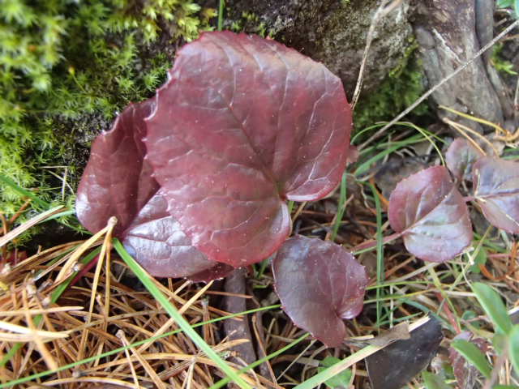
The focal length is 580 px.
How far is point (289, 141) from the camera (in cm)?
15.5
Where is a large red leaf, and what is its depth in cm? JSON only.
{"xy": [245, 142], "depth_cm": 15.0}
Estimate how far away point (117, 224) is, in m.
0.16
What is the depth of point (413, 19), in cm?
18.6
